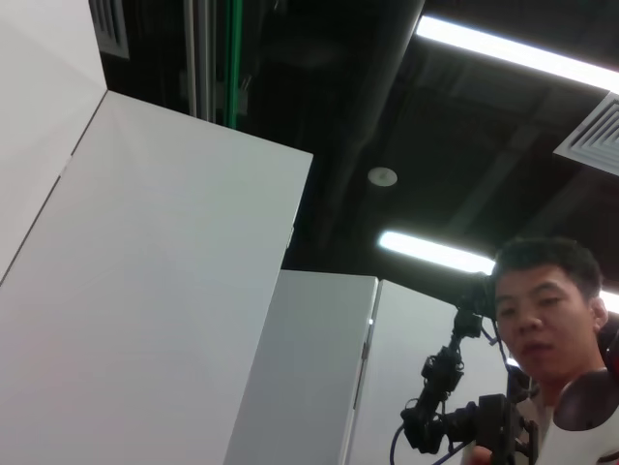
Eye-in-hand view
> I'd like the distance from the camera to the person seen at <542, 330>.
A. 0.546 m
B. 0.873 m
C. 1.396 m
B.
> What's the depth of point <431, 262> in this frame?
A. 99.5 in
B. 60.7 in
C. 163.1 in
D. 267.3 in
C.
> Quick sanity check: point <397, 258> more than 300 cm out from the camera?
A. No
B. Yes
B.
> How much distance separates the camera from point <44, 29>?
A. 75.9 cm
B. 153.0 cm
A.
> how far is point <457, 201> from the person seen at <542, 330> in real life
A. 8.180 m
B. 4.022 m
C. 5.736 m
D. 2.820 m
D.
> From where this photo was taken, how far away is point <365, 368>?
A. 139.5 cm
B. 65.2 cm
A.
